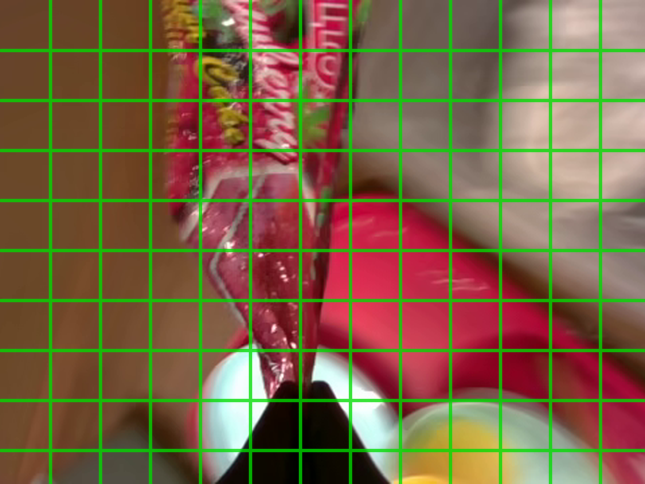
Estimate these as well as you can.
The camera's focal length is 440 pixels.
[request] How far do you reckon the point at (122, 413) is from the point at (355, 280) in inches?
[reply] 12.9 inches.
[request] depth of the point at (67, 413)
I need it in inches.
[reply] 20.5 inches.
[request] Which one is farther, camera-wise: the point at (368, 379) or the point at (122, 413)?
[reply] The point at (122, 413).
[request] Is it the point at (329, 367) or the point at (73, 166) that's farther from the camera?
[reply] The point at (73, 166).
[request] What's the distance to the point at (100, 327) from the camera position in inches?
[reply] 18.4 inches.
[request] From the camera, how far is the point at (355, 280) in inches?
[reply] 12.4 inches.
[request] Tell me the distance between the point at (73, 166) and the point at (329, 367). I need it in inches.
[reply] 11.6 inches.
